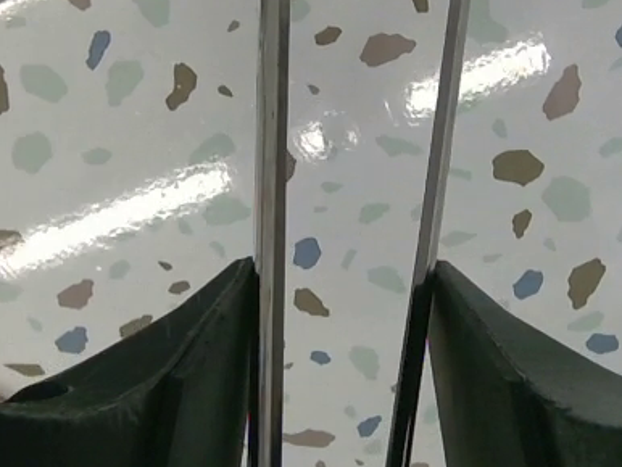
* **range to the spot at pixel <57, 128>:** 25.7cm
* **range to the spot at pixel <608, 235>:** 26.8cm
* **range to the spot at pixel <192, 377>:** 8.6cm
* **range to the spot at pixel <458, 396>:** 10.7cm
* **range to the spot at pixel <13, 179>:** 26.9cm
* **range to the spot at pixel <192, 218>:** 27.4cm
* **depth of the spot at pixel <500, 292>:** 28.4cm
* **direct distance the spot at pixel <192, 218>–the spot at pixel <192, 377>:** 19.2cm
